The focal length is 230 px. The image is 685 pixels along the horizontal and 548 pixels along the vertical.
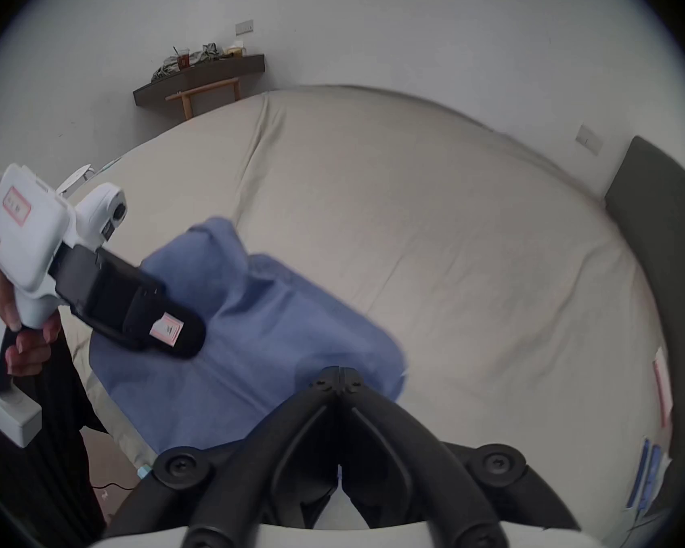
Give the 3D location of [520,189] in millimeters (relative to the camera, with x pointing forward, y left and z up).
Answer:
(430, -440, 208)

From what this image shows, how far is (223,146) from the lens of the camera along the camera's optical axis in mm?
436

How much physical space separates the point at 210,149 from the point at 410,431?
601mm

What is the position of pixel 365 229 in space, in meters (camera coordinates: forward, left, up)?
(0.275, -0.028, 0.054)

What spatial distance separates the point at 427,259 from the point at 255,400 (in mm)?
224

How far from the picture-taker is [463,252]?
26.7 centimetres

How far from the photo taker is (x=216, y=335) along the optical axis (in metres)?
0.153

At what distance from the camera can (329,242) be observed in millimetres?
257

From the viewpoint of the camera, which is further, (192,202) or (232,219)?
(192,202)

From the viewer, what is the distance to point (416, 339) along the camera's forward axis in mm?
195

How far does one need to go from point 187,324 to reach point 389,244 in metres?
0.219

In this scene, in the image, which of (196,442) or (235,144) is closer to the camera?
(196,442)

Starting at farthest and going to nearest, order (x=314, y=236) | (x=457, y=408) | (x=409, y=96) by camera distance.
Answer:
1. (x=409, y=96)
2. (x=314, y=236)
3. (x=457, y=408)

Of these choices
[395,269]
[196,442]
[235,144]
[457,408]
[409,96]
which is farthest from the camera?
[409,96]

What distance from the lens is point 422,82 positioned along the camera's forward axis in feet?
2.891

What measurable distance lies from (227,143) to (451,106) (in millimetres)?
1119

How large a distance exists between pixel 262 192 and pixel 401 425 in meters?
0.329

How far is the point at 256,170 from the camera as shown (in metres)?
0.352

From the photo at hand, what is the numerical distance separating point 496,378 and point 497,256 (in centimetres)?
17.1

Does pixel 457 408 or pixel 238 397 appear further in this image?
pixel 457 408

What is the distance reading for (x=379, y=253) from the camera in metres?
0.253

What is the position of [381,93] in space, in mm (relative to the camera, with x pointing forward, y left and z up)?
(996, -217, 986)

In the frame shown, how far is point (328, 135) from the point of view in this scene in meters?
0.477
